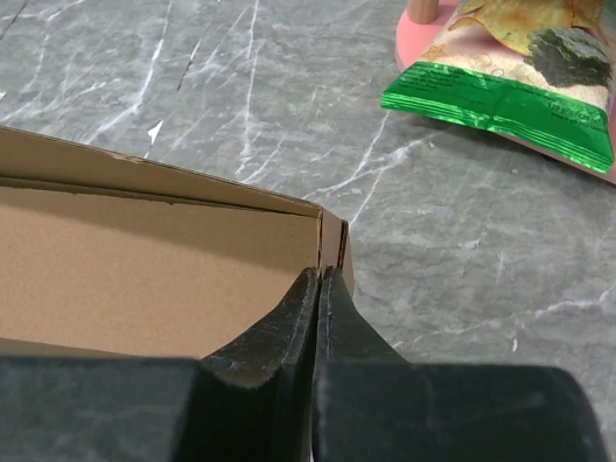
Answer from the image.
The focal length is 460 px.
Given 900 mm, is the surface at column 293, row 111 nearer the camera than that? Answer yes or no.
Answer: yes
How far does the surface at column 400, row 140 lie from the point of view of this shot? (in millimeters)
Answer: Looks like 417 mm.
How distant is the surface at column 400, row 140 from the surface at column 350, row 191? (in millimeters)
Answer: About 71 mm.
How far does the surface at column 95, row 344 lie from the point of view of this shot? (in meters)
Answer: 0.169 m or so.
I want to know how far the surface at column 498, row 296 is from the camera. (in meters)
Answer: About 0.346 m.
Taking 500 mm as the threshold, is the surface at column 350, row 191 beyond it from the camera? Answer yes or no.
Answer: no
